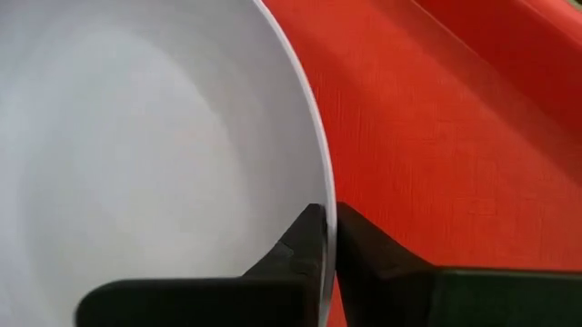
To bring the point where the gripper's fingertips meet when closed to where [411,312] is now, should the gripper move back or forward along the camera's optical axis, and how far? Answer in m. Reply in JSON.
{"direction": "back", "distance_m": 0.066}

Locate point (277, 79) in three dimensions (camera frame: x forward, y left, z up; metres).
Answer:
(0.119, 0.008, 0.034)

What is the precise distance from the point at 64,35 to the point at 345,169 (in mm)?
159

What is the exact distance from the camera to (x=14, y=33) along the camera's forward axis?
0.153 m

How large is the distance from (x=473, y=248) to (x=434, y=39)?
0.293ft

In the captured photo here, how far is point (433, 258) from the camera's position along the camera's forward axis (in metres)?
0.125

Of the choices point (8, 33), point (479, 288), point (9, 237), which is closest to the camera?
point (479, 288)

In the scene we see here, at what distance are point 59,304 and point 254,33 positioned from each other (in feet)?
0.618

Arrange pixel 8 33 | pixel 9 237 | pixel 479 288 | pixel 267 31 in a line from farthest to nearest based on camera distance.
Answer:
pixel 9 237
pixel 8 33
pixel 267 31
pixel 479 288

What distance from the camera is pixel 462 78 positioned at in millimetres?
121

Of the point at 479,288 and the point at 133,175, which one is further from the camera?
the point at 133,175

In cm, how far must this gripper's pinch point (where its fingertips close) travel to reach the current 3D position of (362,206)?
3.0

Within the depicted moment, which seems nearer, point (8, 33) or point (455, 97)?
point (455, 97)

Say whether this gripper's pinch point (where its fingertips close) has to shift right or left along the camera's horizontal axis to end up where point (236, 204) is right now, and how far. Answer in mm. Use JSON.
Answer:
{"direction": "left", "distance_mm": 38}

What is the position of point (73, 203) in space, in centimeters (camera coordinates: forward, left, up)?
(16.6, 12.8, -2.3)

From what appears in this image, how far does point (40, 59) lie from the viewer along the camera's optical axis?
0.156 meters

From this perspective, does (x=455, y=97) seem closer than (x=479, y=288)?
No

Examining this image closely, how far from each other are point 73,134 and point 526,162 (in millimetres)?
221

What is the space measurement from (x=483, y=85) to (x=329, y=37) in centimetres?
6.9

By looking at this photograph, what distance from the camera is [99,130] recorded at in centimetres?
15.7

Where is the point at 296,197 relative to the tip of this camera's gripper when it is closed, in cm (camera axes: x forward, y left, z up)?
(1.0, 1.1, 0.5)

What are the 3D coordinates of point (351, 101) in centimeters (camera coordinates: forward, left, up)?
(13.5, -2.5, 2.9)

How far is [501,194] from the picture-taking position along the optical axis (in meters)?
0.117

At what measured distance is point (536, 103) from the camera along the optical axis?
0.113 m

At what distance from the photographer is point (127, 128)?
152 mm

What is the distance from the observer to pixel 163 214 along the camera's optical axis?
14.9 cm

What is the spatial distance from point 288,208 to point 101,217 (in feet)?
0.370
